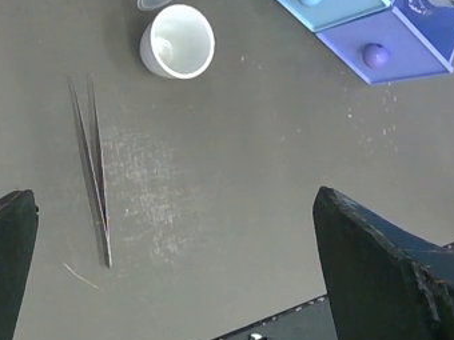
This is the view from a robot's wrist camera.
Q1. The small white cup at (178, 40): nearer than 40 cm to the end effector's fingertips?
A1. yes

